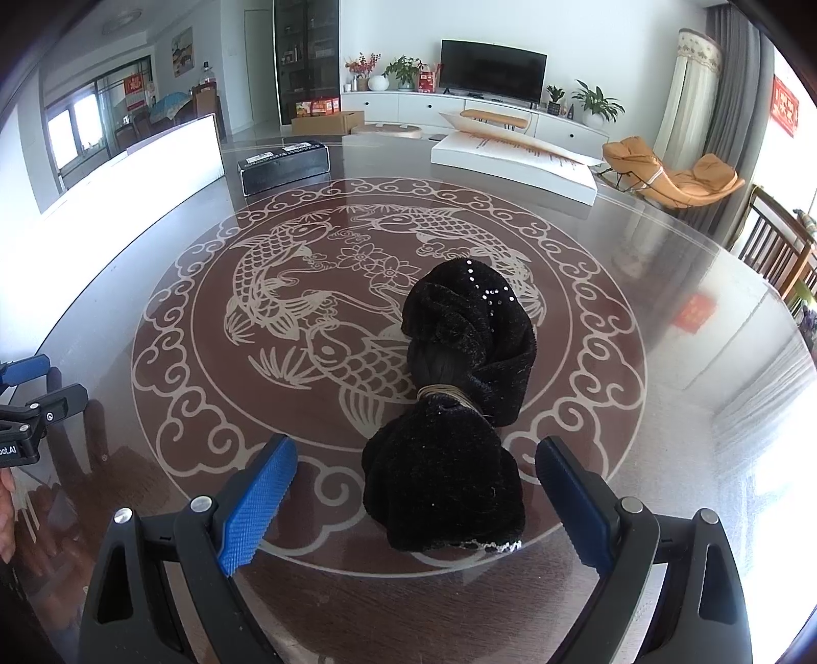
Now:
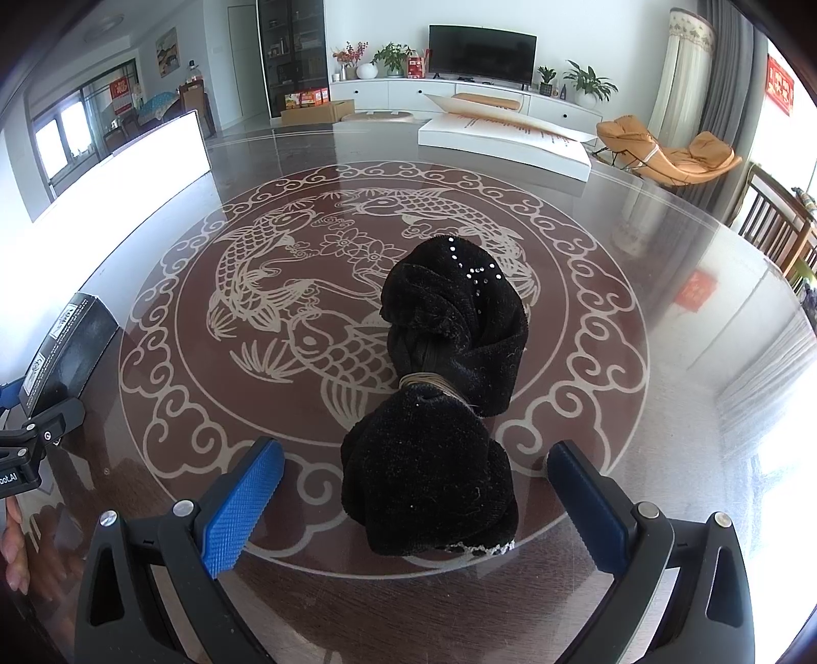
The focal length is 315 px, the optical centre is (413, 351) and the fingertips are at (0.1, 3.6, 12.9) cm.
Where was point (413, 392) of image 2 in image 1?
[435, 402]
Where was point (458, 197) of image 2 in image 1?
[470, 217]
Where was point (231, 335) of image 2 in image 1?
[249, 340]
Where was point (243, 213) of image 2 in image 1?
[259, 221]
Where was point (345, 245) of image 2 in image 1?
[362, 260]
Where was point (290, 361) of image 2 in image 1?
[308, 369]
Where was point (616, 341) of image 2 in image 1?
[615, 362]
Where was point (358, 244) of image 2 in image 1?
[374, 260]
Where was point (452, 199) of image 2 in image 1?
[464, 219]
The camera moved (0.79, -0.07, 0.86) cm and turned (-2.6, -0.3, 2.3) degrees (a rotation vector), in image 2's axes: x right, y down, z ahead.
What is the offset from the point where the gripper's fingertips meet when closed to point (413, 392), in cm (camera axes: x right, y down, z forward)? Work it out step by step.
Same point in image 1: (435, 402)
Lens distortion: small
With the camera's turn undone = (435, 402) rotated by (2.6, 0.3, -2.3) degrees = (438, 387)
Parallax in x = 438 − 413 = 25 px
Pixels from centre = 438 − 413 = 25 px
Depth = (focal length × move right − pixels from centre × move ahead) / parallax = (315 × 0.79 − 25 × 0.86) / 25 = (248.85 − 21.5) / 25 = 227.35 / 25 = 9.1 cm
Right of the camera = (x − centre x) × depth / focal length = (413 − 413) × 9.1 / 315 = 0.0 cm
Down from the camera = (y − centre y) × depth / focal length = (392 − 351) × 9.1 / 315 = 1.2 cm
Offset = (right, down, depth) − fingertips = (0.0, 1.2, 9.1) − (0.1, 3.6, 12.9) = (-0.1, -2.4, -3.8) cm
Would the fingertips close on that exact spot? no
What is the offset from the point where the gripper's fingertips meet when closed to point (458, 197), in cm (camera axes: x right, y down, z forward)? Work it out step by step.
Same point in image 1: (470, 217)
Lens distortion: small
With the camera's turn undone = (470, 217) rotated by (2.6, 0.3, -2.3) degrees = (467, 197)
Parallax in x = 467 − 458 = 9 px, too small to triangulate
Estimated depth ≈ 23.5 cm
Right of the camera ≈ 3.7 cm
Down from the camera ≈ -12.6 cm
Offset = (right, down, depth) − fingertips = (3.7, -12.6, 23.5) − (0.1, 3.6, 12.9) = (3.6, -16.2, 10.6) cm
Would the fingertips close on that exact spot? no
